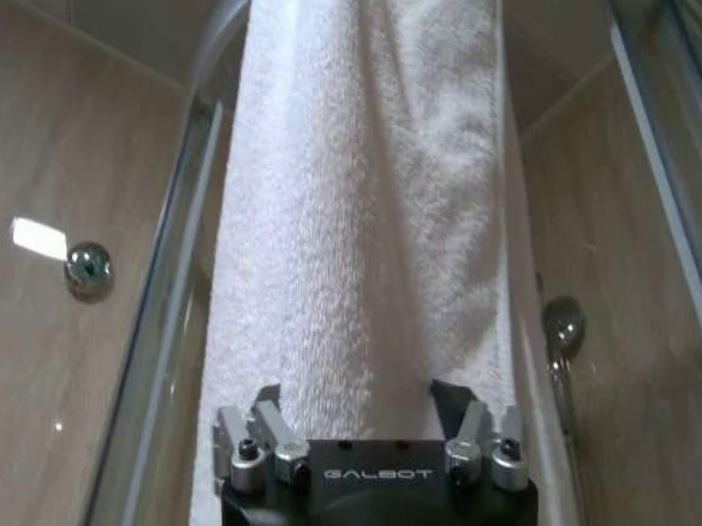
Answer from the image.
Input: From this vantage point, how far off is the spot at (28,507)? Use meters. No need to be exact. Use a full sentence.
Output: From where the picture was taken, the spot at (28,507) is about 0.64 meters away.
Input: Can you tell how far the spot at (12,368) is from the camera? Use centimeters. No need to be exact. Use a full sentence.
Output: Seen from the camera, the spot at (12,368) lies at a depth of 68 centimeters.
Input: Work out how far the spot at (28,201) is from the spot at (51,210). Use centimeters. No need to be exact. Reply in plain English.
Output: Straight-line distance, the spot at (28,201) to the spot at (51,210): 4 centimeters.
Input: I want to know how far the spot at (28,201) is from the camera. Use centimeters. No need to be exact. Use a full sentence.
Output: Looking through the camera, the spot at (28,201) is about 75 centimeters away.
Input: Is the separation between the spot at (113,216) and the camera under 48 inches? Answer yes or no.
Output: yes
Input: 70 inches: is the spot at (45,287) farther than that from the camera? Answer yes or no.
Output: no
